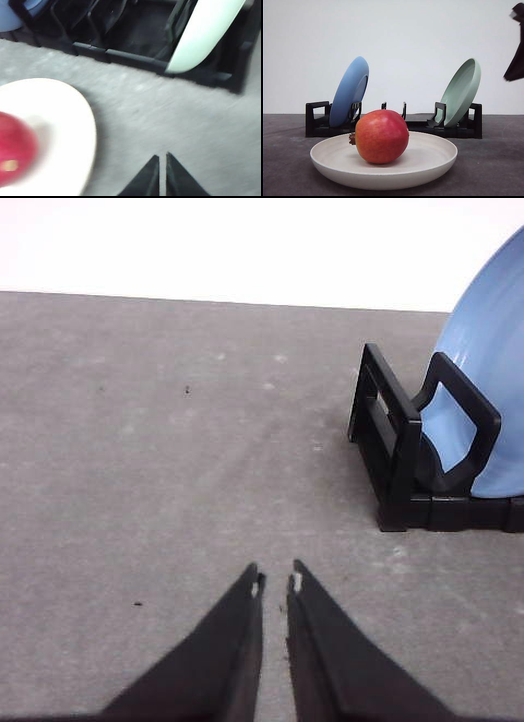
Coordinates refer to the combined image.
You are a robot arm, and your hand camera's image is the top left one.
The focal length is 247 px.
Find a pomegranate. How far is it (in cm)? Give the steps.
Position in the image: (4, 149)
Edges: (9, 115), (9, 182)
Size in pixels = 182 − 115 = 67 px
Real size ≈ 6.4 cm
Distance from the camera = focal length × real size ÷ size in pixels = 247 × 6.4 ÷ 67 = 23.6 cm
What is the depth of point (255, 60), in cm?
28.8
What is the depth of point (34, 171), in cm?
27.1
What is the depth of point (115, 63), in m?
0.326
